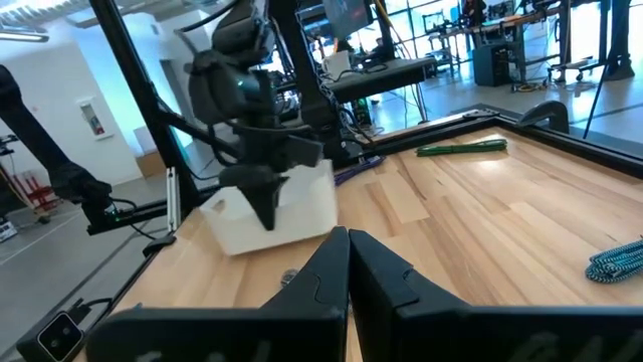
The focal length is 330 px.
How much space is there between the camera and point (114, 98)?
180.40 inches

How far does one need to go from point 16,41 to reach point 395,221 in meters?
5.68

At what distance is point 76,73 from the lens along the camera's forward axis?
4.35 metres

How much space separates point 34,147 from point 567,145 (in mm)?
1002

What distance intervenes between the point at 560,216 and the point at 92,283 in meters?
2.89

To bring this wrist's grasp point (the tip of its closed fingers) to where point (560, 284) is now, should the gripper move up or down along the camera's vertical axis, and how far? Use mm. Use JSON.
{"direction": "down", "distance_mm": 75}

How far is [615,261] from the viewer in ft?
0.95

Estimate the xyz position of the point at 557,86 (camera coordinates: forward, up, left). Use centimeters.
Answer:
(363.6, 108.4, -269.6)

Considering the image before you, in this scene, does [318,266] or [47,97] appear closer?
[318,266]

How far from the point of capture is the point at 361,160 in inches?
28.92

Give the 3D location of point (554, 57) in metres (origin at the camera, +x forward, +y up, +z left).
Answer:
(3.764, 1.463, -2.756)

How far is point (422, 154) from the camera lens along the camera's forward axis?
68.0 cm

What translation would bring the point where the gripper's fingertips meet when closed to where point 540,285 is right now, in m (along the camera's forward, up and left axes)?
(0.195, -0.078, -0.199)

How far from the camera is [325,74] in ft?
3.86

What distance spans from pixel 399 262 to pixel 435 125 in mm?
772

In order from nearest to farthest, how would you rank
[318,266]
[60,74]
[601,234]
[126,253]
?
1. [318,266]
2. [601,234]
3. [126,253]
4. [60,74]

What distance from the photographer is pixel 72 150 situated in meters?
4.59

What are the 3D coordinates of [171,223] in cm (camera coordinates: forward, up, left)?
(68.2, -8.6, 30.9)

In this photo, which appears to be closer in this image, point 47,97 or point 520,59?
point 520,59

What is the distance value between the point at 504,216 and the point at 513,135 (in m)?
0.32

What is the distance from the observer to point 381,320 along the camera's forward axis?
6.9 cm

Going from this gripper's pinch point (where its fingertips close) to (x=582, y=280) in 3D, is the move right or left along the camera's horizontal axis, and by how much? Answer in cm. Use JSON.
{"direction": "right", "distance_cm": 23.3}

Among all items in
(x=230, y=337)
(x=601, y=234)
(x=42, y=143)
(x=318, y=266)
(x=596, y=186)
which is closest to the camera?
(x=230, y=337)

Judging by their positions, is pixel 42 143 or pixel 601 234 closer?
pixel 601 234

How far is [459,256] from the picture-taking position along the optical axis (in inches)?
14.53

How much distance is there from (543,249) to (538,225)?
1.85 inches

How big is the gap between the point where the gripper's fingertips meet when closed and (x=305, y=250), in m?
0.37
